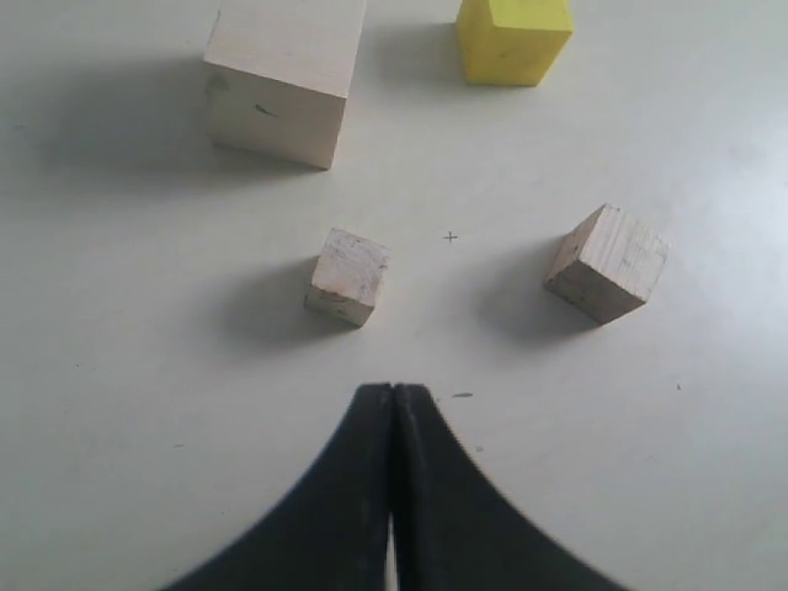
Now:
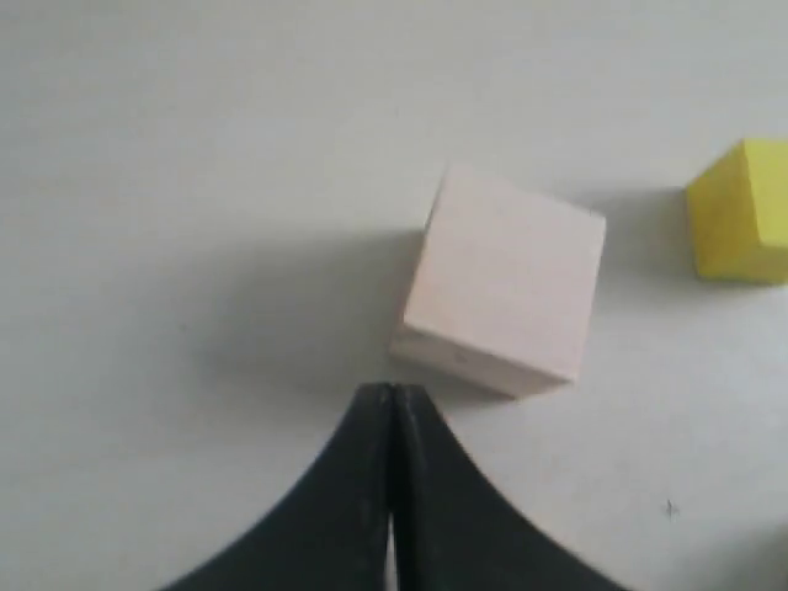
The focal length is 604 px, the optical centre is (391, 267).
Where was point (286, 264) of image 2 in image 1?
[116, 74]
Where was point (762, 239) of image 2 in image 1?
[496, 23]
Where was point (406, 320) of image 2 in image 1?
[207, 58]
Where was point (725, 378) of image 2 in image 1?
[491, 154]
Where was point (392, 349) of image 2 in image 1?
[214, 132]
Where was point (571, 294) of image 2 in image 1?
[342, 42]
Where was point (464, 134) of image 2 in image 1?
out of view
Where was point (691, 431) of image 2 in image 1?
[466, 190]
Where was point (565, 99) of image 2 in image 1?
out of view
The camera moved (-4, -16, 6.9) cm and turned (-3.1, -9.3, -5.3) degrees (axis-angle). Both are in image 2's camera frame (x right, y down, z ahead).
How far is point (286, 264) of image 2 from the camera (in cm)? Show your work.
Same point in image 1: (116, 74)
Lens distortion: small
Without the rotation = (116, 74) rotated by (3.1, 9.3, 5.3) degrees = (242, 30)
Shift in y = 30 - 264 = -234 px
Pixels from centre = 30 - 267 = -237 px
Depth = (focal length * move down - pixels from centre * move ahead) / shift = (604 * (-16) - (-237) * 6.9) / (-234) = (-9664 - (-1635.3)) / (-234) = -8028.7 / (-234) = 34.3 cm
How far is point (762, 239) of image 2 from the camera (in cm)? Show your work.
Same point in image 1: (496, 23)
Lens distortion: small
Without the rotation = (496, 23) rotated by (3.1, 9.3, 5.3) degrees = (630, -12)
Shift in y = -12 - 239 = -251 px
Pixels from centre = -12 - 267 = -279 px
Depth = (focal length * move down - pixels from centre * move ahead) / shift = (604 * (-16) - (-279) * 6.9) / (-251) = (-9664 - (-1925.1)) / (-251) = -7738.9 / (-251) = 30.8 cm
